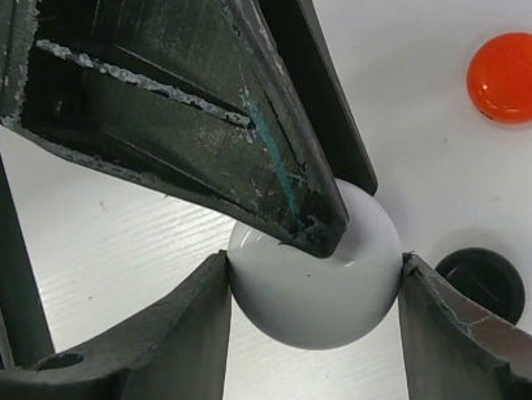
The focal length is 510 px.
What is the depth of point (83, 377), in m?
0.061
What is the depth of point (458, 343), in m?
0.084
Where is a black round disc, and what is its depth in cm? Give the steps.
Position in the image: (478, 272)
Edges: (448, 255), (524, 300)
Size in the image = √((524 - 448)² + (300 - 255)²) = 88 px
True size ≈ 4.3 cm
Distance = focal length · true size / size in the image = 510 · 4.3 / 88 = 24.9 cm
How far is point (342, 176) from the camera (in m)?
0.146
